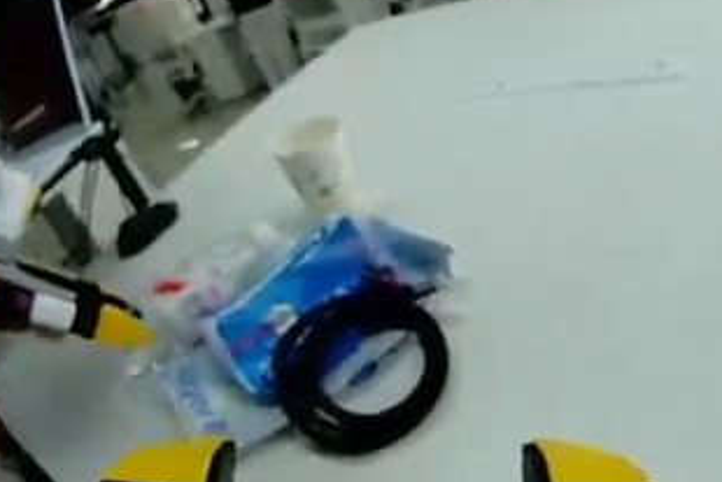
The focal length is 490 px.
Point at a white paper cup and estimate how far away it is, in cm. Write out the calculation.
Location: (308, 164)
Endpoints: (287, 174), (348, 158)
Apparent span = √((348 - 287)² + (174 - 158)²) = 63 px
Actual span ≈ 5.5 cm
Distance from the camera = focal length × actual span / apparent span = 490 × 5.5 / 63 = 42.8 cm
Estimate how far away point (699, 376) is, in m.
0.202
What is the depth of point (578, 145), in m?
0.418
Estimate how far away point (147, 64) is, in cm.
446.2
